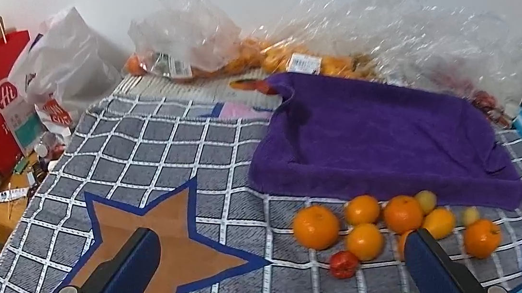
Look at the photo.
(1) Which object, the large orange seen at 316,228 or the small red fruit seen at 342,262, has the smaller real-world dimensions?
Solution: the small red fruit
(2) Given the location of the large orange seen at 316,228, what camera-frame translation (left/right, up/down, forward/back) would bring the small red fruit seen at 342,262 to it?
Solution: 2.1 centimetres to the left; 2.7 centimetres up; 1.6 centimetres forward
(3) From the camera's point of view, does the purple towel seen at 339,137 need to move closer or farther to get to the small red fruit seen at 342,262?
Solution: closer
